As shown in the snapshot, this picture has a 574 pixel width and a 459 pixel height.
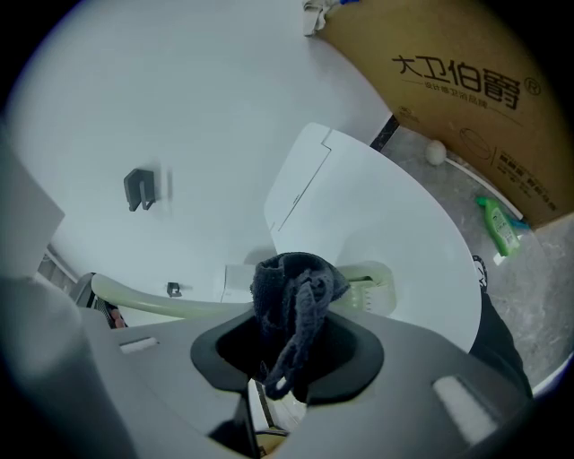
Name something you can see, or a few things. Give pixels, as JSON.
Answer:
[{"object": "cloth", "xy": [291, 281]}]

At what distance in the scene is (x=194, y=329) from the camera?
5.3 cm

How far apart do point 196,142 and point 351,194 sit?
1.868ft

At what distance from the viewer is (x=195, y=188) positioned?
54.4 cm

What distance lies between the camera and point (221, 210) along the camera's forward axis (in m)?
0.68

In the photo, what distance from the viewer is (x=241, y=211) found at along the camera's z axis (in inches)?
28.56

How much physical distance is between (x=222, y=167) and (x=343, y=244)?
55.9 centimetres

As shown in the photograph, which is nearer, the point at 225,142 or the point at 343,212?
the point at 343,212

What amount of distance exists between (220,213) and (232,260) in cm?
50.9

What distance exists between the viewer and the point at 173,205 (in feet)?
1.84

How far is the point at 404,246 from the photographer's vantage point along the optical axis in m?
0.16

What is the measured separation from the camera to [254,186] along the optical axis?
0.63 m

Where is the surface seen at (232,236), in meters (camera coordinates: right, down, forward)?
(-0.365, 0.019, 0.858)

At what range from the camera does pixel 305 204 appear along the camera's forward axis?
1.192ft

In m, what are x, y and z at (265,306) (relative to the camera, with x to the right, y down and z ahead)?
(-0.013, 0.044, 0.075)

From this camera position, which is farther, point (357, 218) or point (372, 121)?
point (372, 121)

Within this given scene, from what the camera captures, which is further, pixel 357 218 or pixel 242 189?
pixel 242 189

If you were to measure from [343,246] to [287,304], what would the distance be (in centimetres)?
21.0
